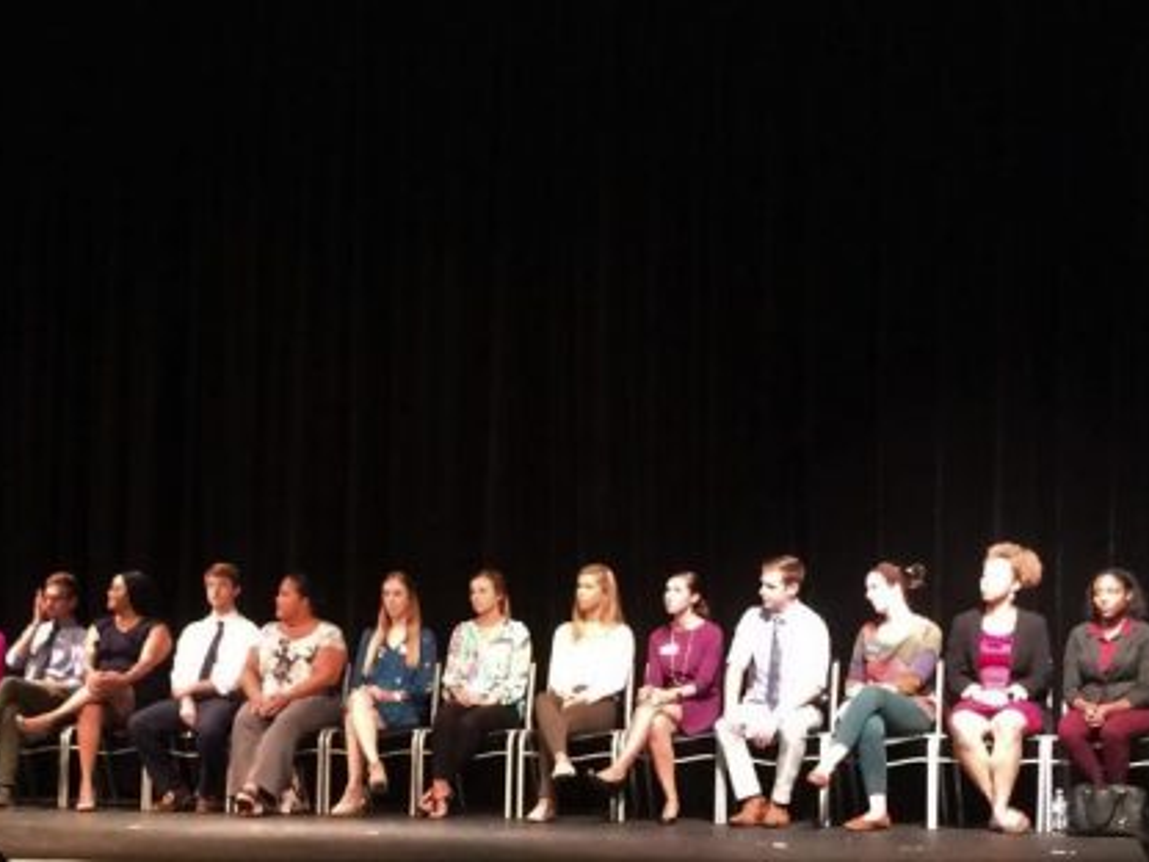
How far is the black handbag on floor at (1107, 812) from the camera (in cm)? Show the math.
Endpoints: (1066, 809), (1147, 810)
Actual size ≈ 23.2 cm
Apparent size = √((1147 − 1066)² + (810 − 809)²) = 81 px
Focal length ≈ 2790 px
Depth = focal length × actual size / apparent size = 2790 × 23.2 / 81 = 799.1 cm
